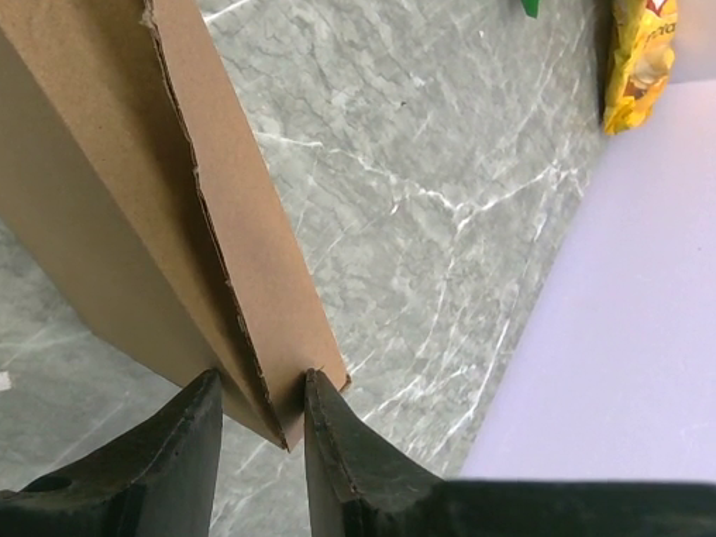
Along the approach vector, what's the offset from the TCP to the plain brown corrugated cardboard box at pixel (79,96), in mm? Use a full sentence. The remaining forward travel before the fingers are even with the plain brown corrugated cardboard box at pixel (79,96) is 16 mm.
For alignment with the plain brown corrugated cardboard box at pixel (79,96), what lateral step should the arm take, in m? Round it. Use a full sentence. The left/right displacement of the plain brown corrugated cardboard box at pixel (79,96) relative to the tool tip is 0.03 m left.
